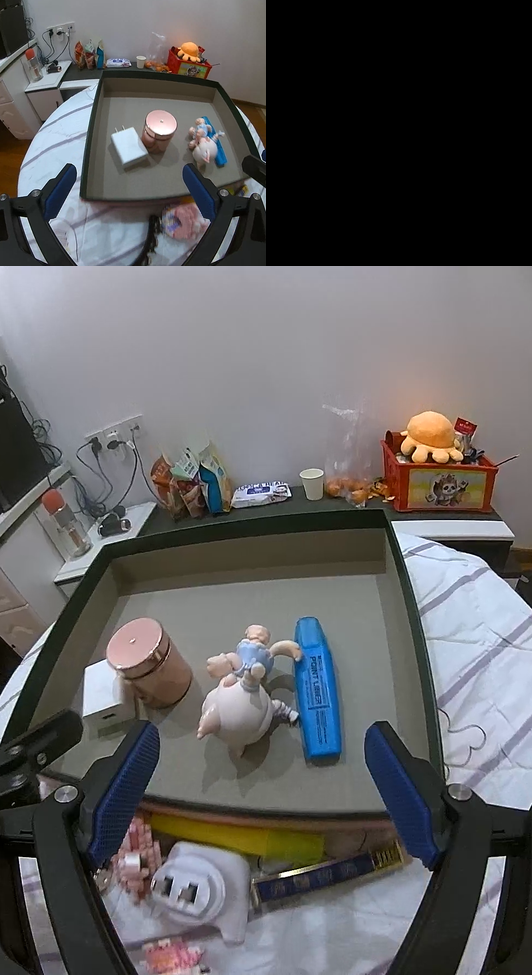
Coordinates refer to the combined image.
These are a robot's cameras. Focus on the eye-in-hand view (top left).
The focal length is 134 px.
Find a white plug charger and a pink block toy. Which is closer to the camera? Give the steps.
White plug charger: pixel (128, 146), depth ~ 18.8 cm
Pink block toy: pixel (183, 219), depth ~ 11.6 cm
Comparison: 11.6 < 18.8
Answer: pink block toy
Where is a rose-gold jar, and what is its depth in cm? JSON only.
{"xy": [159, 133], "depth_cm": 16.7}
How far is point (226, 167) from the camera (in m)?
0.193
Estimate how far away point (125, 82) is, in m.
0.272
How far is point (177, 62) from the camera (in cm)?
86.1
